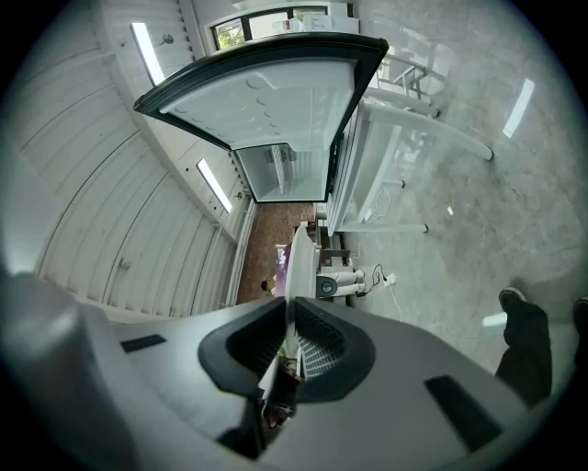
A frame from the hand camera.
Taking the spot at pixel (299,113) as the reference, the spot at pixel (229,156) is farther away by 9.6 ft.
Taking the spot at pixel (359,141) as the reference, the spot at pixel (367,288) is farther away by 4.9 ft.
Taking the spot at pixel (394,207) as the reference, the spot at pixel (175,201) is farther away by 1.6 ft.
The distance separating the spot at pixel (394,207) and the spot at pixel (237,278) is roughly 10.7 ft.
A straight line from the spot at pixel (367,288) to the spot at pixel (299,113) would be 7.4 ft long.
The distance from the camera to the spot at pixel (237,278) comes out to 10.0 ft.
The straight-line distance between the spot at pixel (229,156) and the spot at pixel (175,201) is 7.0 ft.
